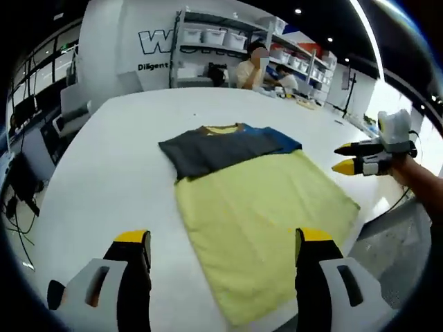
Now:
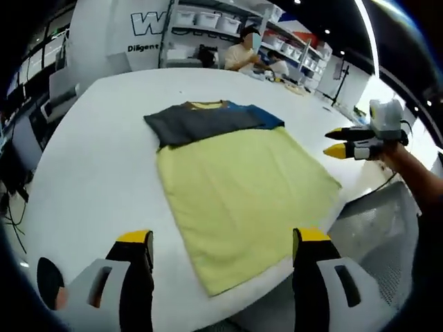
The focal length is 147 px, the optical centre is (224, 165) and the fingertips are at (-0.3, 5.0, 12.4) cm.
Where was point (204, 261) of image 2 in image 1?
[227, 297]
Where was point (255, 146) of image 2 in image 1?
[274, 172]
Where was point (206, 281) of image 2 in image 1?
[229, 314]
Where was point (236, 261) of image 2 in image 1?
[258, 294]
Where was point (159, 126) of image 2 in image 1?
[175, 155]
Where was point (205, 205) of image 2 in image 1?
[228, 240]
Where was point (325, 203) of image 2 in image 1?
[344, 226]
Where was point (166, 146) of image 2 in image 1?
[184, 178]
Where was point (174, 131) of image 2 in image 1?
[191, 160]
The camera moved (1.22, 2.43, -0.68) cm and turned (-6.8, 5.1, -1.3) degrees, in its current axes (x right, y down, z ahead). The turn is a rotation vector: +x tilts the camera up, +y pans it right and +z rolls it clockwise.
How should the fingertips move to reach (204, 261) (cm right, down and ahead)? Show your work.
Match in image 1: (227, 297)
Lens distortion: too large to triangulate
Depth by eye ≈ 14.2 cm
Right of the camera ≈ -2.3 cm
Down from the camera ≈ 11.0 cm
From the fingertips = (right, down, depth) − fingertips = (-2.3, 11.0, 14.2) − (-0.3, 5.0, 12.4) = (-2.0, 6.0, 1.8) cm
Between the fingers? no
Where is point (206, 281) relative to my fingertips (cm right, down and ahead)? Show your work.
Match in image 1: (229, 314)
Lens distortion: too large to triangulate
Depth by eye ≈ 12.5 cm
Right of the camera ≈ -2.0 cm
Down from the camera ≈ 12.9 cm
From the fingertips = (right, down, depth) − fingertips = (-2.0, 12.9, 12.5) − (-0.3, 5.0, 12.4) = (-1.7, 7.9, 0.1) cm
Between the fingers? no
